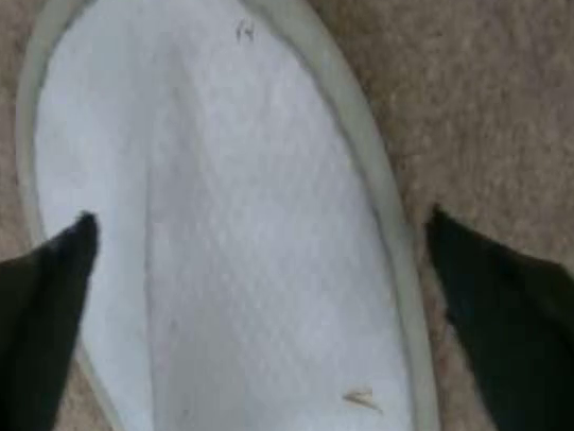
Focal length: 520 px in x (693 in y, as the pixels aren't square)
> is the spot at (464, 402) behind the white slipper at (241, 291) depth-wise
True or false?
true
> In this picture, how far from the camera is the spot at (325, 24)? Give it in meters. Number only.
0.126
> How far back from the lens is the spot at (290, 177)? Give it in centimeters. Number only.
12.4
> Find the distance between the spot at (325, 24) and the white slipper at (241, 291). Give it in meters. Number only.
0.053
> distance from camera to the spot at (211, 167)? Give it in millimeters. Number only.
121
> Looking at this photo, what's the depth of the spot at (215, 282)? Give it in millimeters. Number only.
128
